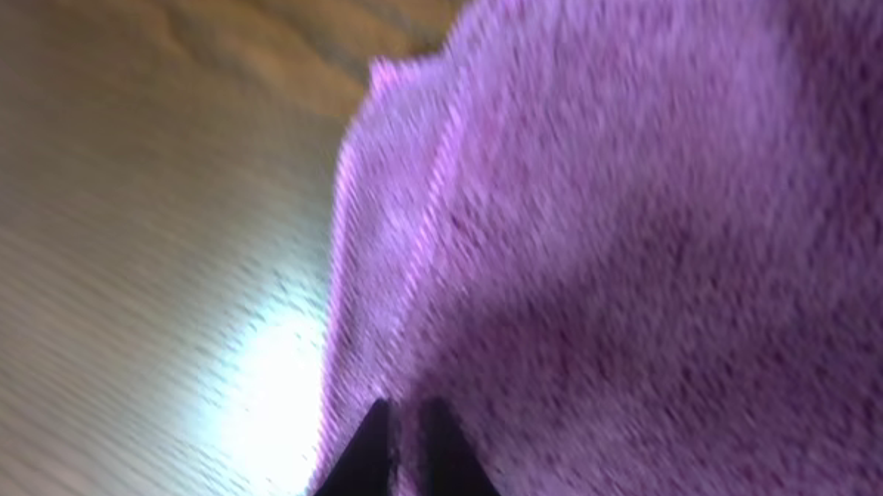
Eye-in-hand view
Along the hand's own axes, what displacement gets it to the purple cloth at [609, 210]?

right: 4.5 cm, up: 3.7 cm, forward: 2.9 cm

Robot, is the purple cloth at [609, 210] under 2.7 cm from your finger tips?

no

